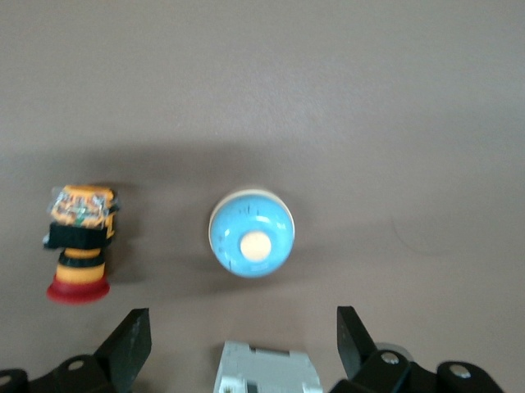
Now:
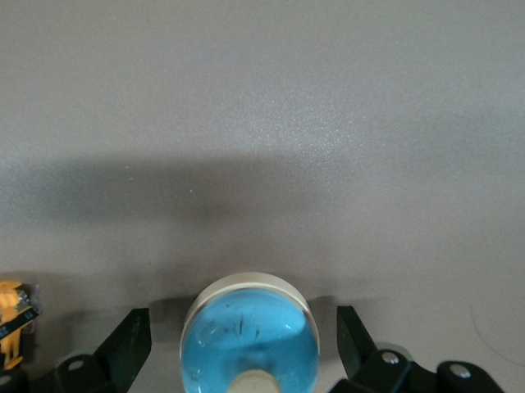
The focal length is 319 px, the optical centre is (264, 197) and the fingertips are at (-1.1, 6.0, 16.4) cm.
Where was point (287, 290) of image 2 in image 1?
[275, 197]
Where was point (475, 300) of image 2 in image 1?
[396, 210]
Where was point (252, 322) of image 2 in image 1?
[255, 208]
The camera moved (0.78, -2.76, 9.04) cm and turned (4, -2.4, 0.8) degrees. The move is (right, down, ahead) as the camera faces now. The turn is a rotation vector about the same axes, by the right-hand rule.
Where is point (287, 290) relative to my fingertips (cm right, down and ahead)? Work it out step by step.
Same point in image 1: (275, 197)
Lens distortion: small
Corrected for the turn = (275, 197) rotated by (-4, 2.4, -0.8) degrees = (289, 219)
Disparity in y = 219 - 290 = -71 px
Pixels from centre = 219 - 197 = 22 px
Depth = (focal length × move down - pixels from centre × move ahead) / disparity = (319 × (-2.76) - 22 × 9.04) / (-71) = (-880.44 - 198.88) / (-71) = -1079.32 / (-71) = 15.2 cm
Right of the camera = (x - centre x) × depth / focal length = (287 - 264) × 15.2 / 319 = 1.1 cm
Down from the camera = (y - centre y) × depth / focal length = (290 - 197) × 15.2 / 319 = 4.4 cm
From the fingertips = (right, down, depth) - fingertips = (1.1, 4.4, 15.2) - (-1.1, 6.0, 16.4) = (2.2, -1.6, -1.2) cm
Between the fingers? maybe
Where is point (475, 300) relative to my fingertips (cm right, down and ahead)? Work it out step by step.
Same point in image 1: (396, 210)
Lens distortion: small
Corrected for the turn = (396, 210) rotated by (-4, 2.4, -0.8) degrees = (413, 231)
Disparity in y = 231 - 300 = -69 px
Pixels from centre = 231 - 197 = 34 px
Depth = (focal length × move down - pixels from centre × move ahead) / disparity = (319 × (-2.76) - 34 × 9.04) / (-69) = (-880.44 - 307.36) / (-69) = -1187.8 / (-69) = 17.2 cm
Right of the camera ≈ 11.6 cm
Down from the camera ≈ 5.7 cm
From the fingertips = (right, down, depth) - fingertips = (11.6, 5.7, 17.2) - (-1.1, 6.0, 16.4) = (12.7, -0.3, 0.8) cm
Between the fingers? no
